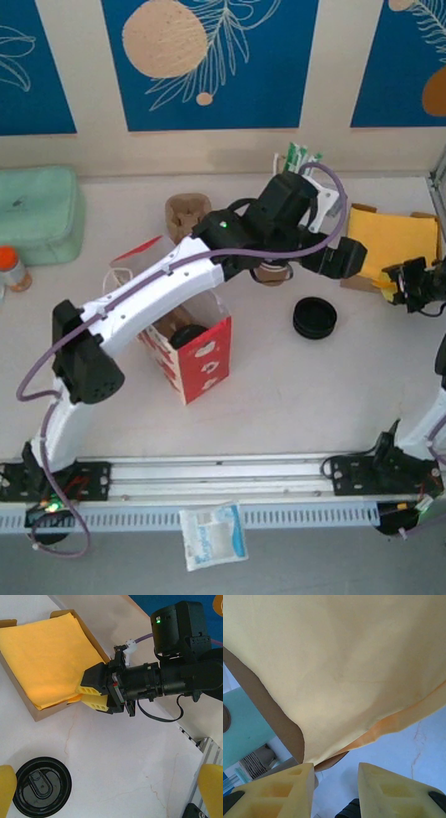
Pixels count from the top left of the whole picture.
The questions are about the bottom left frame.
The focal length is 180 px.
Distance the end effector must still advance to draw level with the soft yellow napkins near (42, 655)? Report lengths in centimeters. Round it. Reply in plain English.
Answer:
Depth-wise, along the approach, the soft yellow napkins near (42, 655) lies in front of the fingers by 32 cm.
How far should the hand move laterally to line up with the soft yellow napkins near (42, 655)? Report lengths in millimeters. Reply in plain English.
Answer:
I need to move sideways to line up with the soft yellow napkins near (42, 655), and the move is 133 mm to the left.
